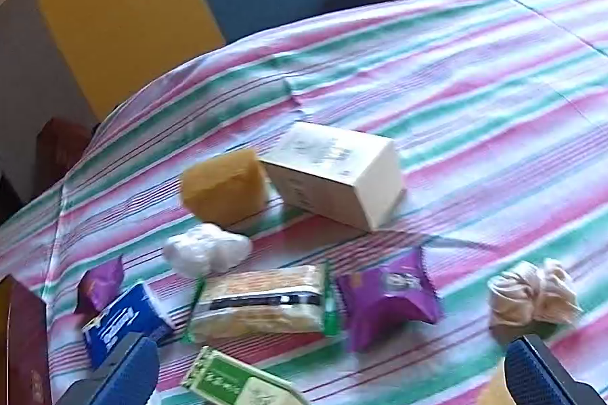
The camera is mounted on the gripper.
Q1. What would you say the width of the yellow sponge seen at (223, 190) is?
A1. 0.071 m

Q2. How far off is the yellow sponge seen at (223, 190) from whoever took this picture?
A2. 0.328 m

